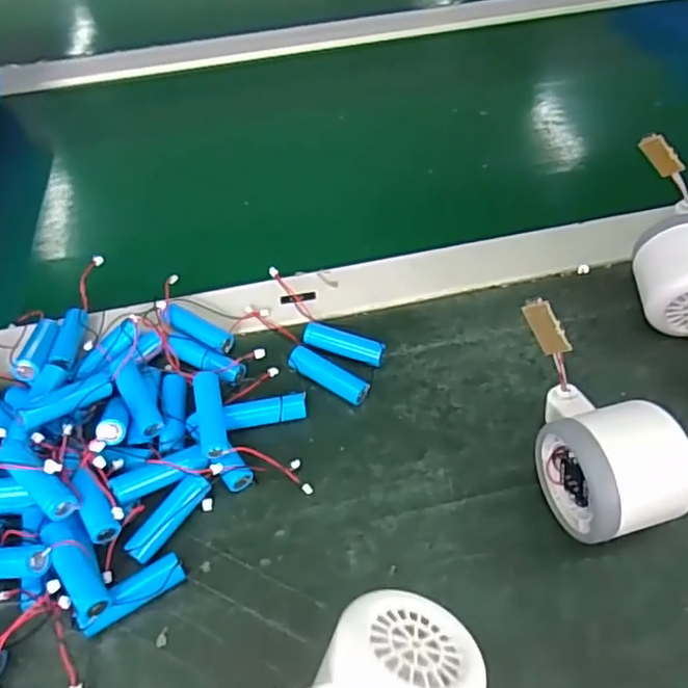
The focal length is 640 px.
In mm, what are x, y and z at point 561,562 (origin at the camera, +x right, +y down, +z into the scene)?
(107, 107, 315)

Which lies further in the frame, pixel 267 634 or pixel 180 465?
pixel 180 465

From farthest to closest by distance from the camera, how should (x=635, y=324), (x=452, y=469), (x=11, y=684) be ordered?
(x=635, y=324) → (x=452, y=469) → (x=11, y=684)

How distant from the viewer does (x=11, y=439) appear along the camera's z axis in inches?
13.11

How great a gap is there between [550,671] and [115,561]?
210 mm

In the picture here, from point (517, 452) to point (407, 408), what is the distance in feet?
0.214

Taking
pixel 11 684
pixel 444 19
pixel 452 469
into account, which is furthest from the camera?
pixel 444 19

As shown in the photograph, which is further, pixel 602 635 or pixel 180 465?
pixel 180 465

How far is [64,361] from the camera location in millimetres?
370

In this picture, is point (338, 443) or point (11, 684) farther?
point (338, 443)

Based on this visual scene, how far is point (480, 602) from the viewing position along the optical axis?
30.6cm

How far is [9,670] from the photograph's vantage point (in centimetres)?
29.2

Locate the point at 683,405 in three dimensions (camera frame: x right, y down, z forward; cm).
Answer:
(19.5, 3.6, 36.9)

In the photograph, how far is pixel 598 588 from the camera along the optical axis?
30.6 centimetres

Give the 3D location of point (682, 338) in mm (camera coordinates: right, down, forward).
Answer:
(207, -4, 393)

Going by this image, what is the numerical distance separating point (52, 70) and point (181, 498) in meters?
0.496

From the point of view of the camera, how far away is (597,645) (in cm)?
29.1

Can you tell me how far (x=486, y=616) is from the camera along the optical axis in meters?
0.302

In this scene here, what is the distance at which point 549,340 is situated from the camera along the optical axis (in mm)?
336

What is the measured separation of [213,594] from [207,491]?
0.052 m

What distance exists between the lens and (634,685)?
28.0 cm

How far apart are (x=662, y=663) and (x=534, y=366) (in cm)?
16.7

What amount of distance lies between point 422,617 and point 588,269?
272 mm
